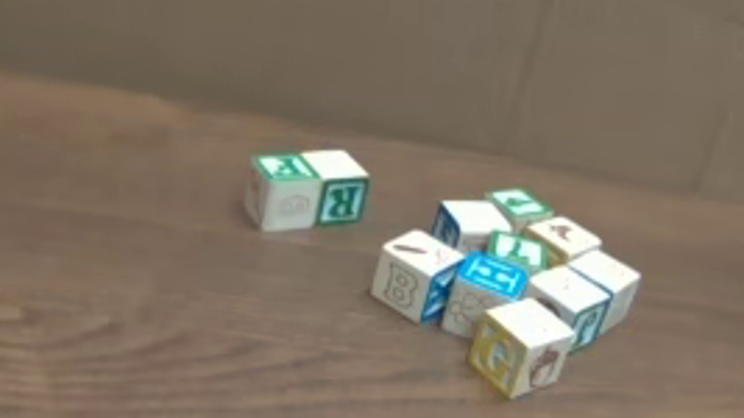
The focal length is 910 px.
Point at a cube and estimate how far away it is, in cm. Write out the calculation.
Location: (522, 344)
Edges: (486, 312), (555, 381)
Apparent size = sqrt((555 - 486)**2 + (381 - 312)**2) = 98 px
True size ~ 4.6 cm
Depth = focal length * true size / apparent size = 910 * 4.6 / 98 = 42.7 cm
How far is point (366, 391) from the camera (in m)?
0.386
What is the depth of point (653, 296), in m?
0.512
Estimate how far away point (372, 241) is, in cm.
49.8
